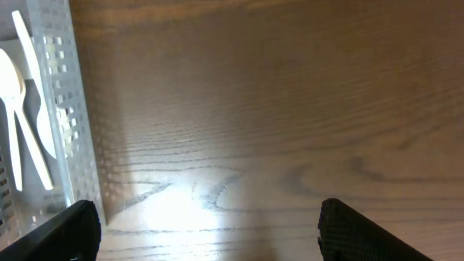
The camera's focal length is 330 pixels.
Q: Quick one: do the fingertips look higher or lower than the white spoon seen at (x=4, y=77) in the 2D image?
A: lower
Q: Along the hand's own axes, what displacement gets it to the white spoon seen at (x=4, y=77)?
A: left by 0.213m / down by 0.043m / forward by 0.252m
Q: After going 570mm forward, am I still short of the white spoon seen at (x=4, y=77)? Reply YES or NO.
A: NO
